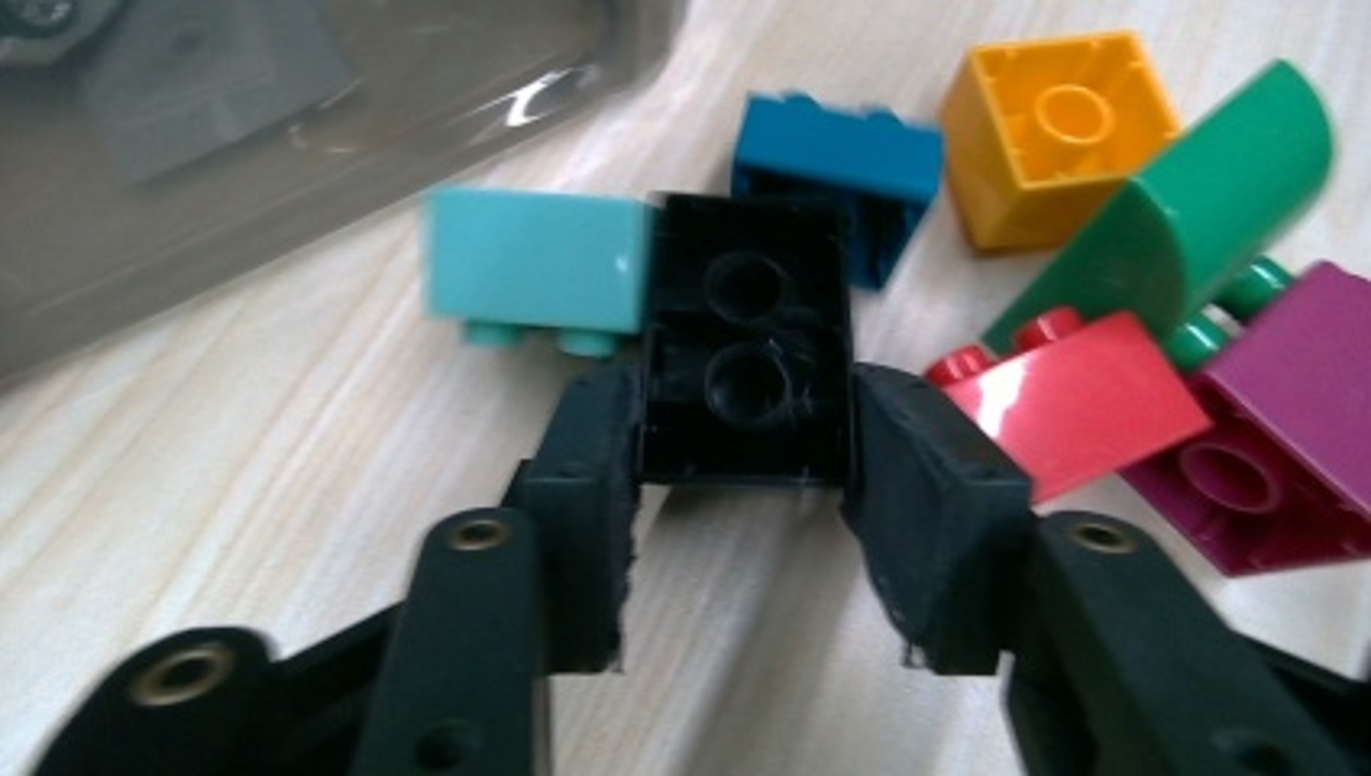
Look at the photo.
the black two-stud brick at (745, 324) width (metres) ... 0.03
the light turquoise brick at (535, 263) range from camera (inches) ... 4
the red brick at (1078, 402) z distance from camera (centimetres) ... 9
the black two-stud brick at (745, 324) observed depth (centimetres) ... 9
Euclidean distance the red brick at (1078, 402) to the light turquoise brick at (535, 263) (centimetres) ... 8
